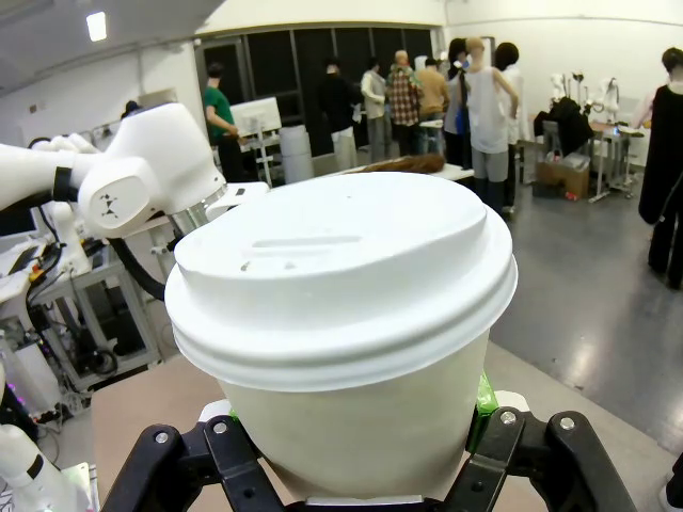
(1) How far is the spot at (x=29, y=337) from where the picture was taken? Use m.
Solution: It's roughly 1.71 m from the lens.
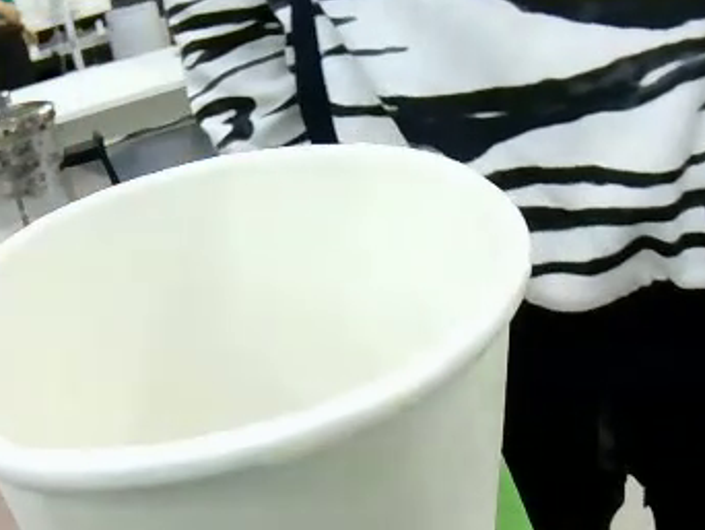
(2) How far is the spot at (x=689, y=100) from where the picture was taken? Use m.
Solution: It's roughly 0.26 m from the lens.
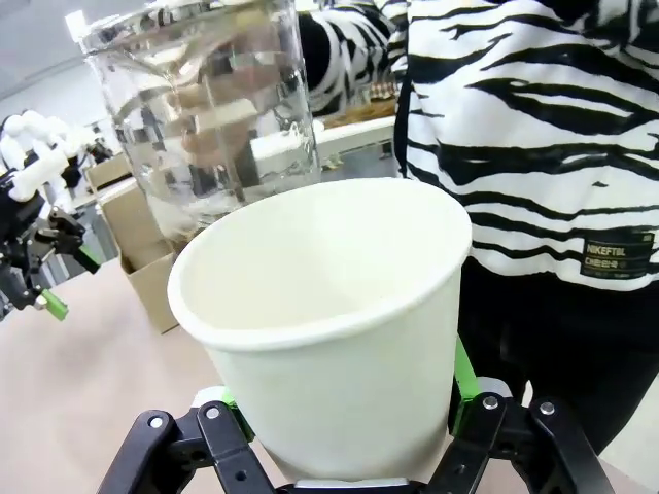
(3) How far is the spot at (x=80, y=119) from where the picture was taken? Use m.
Solution: It's roughly 4.68 m from the lens.
